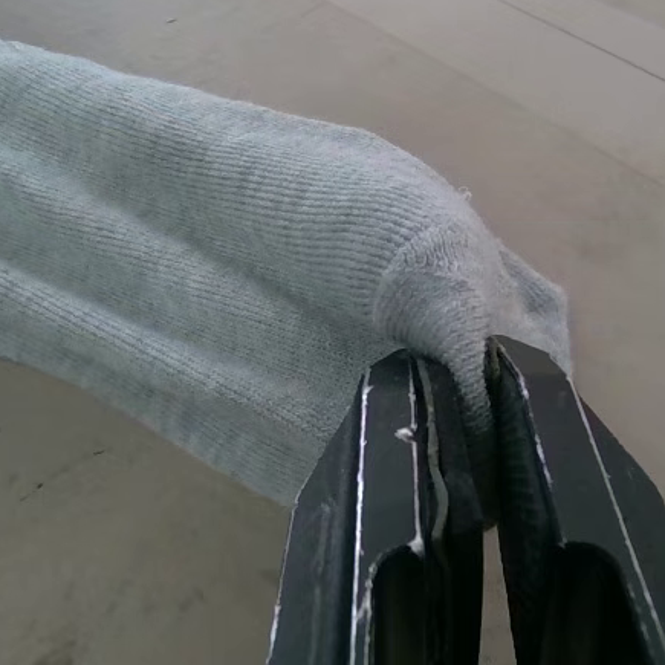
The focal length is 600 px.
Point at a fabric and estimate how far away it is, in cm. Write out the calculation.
Location: (204, 259)
Endpoints: (177, 443), (262, 108)
Apparent size = √((262 − 177)² + (443 − 108)²) = 346 px
Physical size ≈ 7.2 cm
Depth = focal length × physical size / apparent size = 600 × 7.2 / 346 = 12.5 cm
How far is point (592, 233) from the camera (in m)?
0.157
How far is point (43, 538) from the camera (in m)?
0.122
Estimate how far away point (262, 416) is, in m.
0.112
